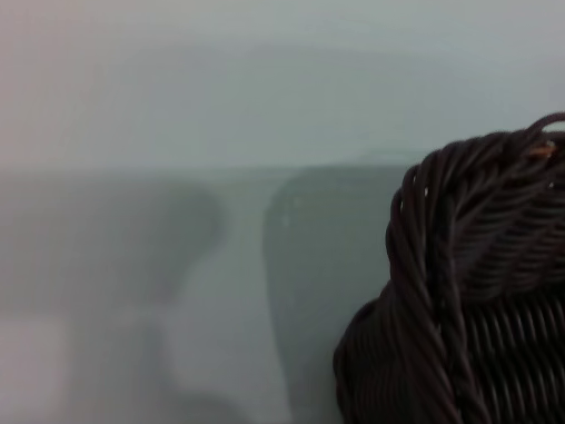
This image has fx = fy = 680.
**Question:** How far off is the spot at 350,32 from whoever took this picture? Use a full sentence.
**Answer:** The spot at 350,32 has a depth from the camera of 0.343 metres.

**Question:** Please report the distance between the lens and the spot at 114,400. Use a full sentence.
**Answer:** The spot at 114,400 lies at roughly 0.245 metres from the camera.

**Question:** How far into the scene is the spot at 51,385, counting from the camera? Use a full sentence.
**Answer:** From where the picture was taken, the spot at 51,385 is about 0.240 metres away.

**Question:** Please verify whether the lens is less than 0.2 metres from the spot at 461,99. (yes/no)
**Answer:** no

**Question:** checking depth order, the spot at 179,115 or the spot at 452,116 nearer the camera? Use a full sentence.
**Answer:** From the camera's viewpoint, the closer of the spot at 179,115 and the spot at 452,116 is the spot at 179,115.

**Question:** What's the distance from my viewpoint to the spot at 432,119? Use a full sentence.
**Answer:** The spot at 432,119 has a depth from the camera of 0.340 metres.

